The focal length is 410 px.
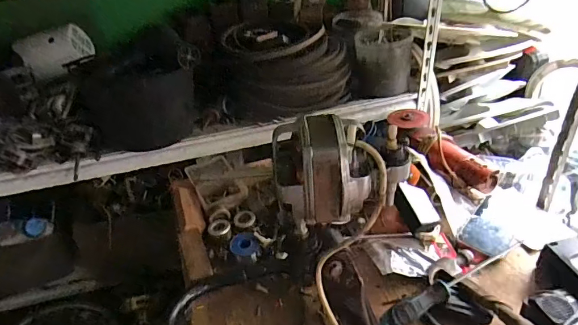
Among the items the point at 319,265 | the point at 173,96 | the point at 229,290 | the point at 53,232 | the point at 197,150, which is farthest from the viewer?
the point at 53,232

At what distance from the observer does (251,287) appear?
0.688 meters

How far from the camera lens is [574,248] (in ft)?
2.070

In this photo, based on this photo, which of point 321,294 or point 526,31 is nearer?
point 321,294

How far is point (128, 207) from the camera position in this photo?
1013 millimetres

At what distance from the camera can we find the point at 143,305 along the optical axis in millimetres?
974

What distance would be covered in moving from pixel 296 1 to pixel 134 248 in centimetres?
77.0

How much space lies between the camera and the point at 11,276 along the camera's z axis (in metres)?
1.026

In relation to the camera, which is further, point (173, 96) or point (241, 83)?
point (241, 83)

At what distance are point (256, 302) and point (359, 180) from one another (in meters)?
0.413

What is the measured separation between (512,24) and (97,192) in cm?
112.0

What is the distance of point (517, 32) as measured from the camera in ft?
3.286

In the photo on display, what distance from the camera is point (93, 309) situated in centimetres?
96.6

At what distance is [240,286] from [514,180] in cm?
63.3

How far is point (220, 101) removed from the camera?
991 millimetres

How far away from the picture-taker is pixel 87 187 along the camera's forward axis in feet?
3.365

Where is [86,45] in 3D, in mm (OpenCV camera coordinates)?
(-502, -291, 1013)

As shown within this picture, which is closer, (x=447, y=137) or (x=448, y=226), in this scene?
(x=448, y=226)

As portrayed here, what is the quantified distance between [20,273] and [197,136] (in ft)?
1.918

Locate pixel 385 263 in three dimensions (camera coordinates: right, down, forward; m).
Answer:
(0.155, 0.164, 0.661)

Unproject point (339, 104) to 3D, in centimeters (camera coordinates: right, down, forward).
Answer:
(12.1, -14.0, 98.4)

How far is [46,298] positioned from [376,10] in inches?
45.53

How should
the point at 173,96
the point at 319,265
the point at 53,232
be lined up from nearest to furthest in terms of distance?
the point at 319,265
the point at 173,96
the point at 53,232
